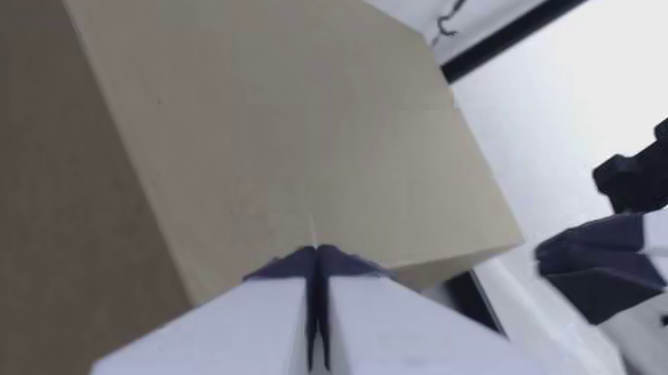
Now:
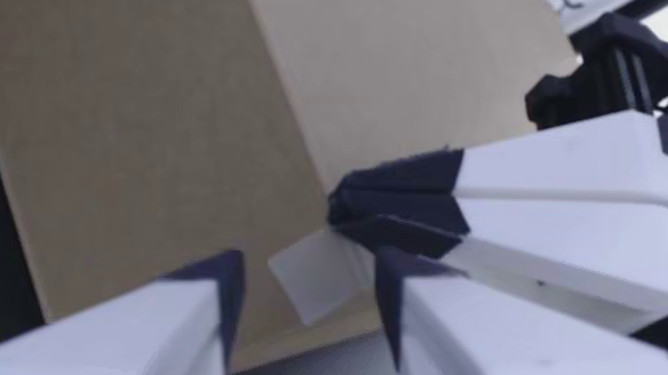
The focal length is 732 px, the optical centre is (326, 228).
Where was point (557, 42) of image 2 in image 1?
[426, 71]
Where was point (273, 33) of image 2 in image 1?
[109, 85]
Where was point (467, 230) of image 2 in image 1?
moved
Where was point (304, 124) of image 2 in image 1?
[137, 165]
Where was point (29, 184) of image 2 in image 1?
out of view
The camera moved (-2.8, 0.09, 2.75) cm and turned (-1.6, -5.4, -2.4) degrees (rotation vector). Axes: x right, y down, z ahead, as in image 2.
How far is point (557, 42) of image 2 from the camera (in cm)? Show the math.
Match in image 1: (426, 71)
Lens distortion: small
Without the rotation = (426, 71) rotated by (1.6, 5.4, 2.4) degrees = (505, 52)
Shift in x = 505 - 557 = -52 px
Pixels from centre = 505 - 326 = 179 px
Depth = (focal length × move right - pixels from centre × move ahead) / shift = (732 × (-2.8) - 179 × 2.75) / (-52) = (-2049.6 - 492.25) / (-52) = -2541.85 / (-52) = 48.9 cm
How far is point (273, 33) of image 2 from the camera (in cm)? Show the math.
Match in image 1: (109, 85)
Lens distortion: small
Without the rotation = (109, 85) rotated by (1.6, 5.4, 2.4) degrees = (188, 60)
Shift in x = 188 - 273 = -85 px
Pixels from centre = 188 - 326 = -138 px
Depth = (focal length × move right - pixels from centre × move ahead) / shift = (732 × (-2.8) - (-138) × 2.75) / (-85) = (-2049.6 - (-379.5)) / (-85) = -1670.1 / (-85) = 19.6 cm
